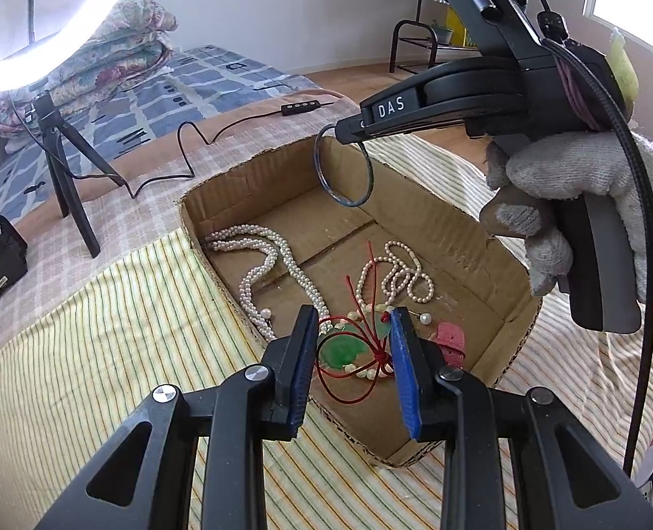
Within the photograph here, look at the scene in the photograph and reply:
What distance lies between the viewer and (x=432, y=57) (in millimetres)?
1353

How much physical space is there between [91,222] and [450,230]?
1.381 feet

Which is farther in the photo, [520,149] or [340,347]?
[340,347]

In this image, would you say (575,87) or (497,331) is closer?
(575,87)

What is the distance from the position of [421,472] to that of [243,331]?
167mm

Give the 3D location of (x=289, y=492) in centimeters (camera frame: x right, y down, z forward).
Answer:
(-2.7, 14.8, 15.8)

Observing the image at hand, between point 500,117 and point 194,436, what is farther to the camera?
point 500,117

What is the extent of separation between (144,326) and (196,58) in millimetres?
1185

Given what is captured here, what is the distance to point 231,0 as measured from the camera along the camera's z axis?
103.8 cm

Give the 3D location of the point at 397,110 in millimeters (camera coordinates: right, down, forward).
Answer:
(29, -66, 117)

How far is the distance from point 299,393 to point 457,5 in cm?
14.7

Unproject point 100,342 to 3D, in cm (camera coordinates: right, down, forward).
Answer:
(-20.3, 7.4, 21.5)

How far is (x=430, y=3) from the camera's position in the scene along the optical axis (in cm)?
136.6

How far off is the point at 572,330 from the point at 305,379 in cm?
26.7

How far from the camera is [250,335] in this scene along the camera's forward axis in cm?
22.8

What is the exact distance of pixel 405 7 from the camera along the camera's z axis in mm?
1523

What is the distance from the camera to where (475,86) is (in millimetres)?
81

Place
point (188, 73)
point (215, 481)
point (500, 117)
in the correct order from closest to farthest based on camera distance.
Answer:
1. point (215, 481)
2. point (500, 117)
3. point (188, 73)

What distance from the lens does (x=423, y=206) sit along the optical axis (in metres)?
0.250

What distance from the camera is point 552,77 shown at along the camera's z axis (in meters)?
0.068

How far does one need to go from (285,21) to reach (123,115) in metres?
1.203

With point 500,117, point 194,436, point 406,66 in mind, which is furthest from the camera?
point 406,66

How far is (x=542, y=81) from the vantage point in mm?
72
